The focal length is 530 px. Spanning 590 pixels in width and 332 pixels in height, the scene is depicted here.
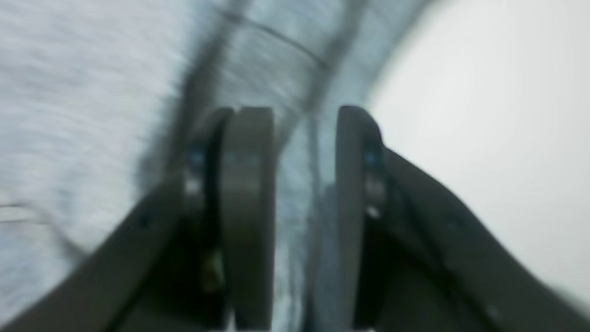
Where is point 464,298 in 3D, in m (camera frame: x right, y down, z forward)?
(0.022, 0.017, 0.065)

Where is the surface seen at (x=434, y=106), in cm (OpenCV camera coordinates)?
(4.8, -2.0, 17.8)

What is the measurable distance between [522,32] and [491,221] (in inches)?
2.51

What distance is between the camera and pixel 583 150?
0.16 meters

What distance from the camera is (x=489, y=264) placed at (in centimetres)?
7.1

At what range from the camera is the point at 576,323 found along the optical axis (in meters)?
0.06

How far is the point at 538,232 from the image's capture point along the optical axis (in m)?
0.17

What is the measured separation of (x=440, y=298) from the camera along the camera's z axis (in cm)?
7.1

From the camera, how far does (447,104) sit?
0.581 ft

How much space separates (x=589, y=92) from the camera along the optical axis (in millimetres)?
162

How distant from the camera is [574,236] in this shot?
0.16m

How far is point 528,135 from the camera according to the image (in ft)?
0.55

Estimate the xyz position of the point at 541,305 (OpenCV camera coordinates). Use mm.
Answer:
(31, 17, 63)
